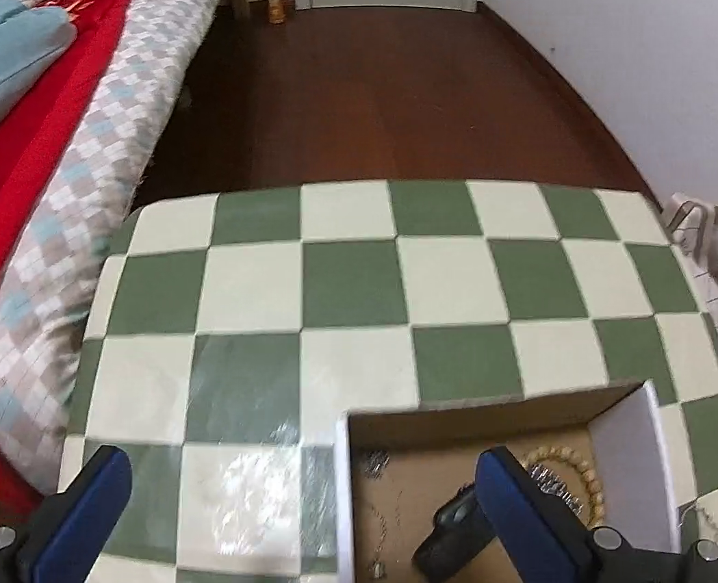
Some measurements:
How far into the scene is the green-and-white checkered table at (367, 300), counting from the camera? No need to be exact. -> About 11 inches
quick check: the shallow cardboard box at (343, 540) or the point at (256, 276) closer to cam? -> The shallow cardboard box at (343, 540)
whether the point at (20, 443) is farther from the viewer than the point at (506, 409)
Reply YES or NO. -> YES
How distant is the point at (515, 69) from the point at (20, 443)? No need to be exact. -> About 70 inches
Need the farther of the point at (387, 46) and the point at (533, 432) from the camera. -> The point at (387, 46)
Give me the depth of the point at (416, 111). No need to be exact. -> About 46 inches
